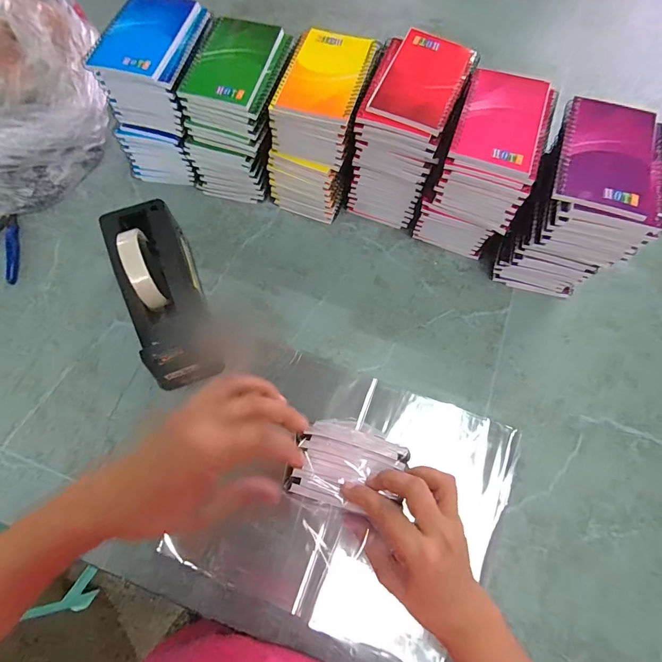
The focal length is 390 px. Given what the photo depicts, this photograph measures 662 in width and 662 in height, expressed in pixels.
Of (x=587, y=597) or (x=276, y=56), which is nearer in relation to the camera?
(x=587, y=597)

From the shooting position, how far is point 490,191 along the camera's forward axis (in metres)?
0.415

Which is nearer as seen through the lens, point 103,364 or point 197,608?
point 197,608

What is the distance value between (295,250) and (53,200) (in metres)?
0.360

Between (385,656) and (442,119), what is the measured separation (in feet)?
1.775

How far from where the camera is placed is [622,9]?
764 mm

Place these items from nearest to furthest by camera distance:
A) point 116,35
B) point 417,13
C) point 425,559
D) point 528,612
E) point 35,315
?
1. point 425,559
2. point 528,612
3. point 116,35
4. point 35,315
5. point 417,13

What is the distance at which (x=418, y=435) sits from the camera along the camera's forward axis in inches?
17.86

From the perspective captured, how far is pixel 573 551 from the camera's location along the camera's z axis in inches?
16.36

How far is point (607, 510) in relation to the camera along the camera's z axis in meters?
0.429

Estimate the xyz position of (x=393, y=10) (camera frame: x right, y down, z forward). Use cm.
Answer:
(11.8, -60.0, 73.9)

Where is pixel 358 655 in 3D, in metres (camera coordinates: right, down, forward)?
(0.026, 0.312, 0.379)

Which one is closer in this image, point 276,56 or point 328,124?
point 328,124

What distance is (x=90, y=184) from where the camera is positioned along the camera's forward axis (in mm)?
585

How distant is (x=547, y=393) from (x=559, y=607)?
219 mm

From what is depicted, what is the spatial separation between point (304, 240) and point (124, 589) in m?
1.205

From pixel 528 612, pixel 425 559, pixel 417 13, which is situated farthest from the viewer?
pixel 417 13

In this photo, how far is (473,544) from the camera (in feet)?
1.311

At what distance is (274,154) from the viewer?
49.4 cm

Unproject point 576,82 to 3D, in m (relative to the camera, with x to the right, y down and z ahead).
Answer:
(0.432, -0.437, 0.693)

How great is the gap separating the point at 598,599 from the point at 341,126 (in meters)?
0.560

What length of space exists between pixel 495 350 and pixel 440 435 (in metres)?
0.132

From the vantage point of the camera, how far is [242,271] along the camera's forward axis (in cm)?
53.7
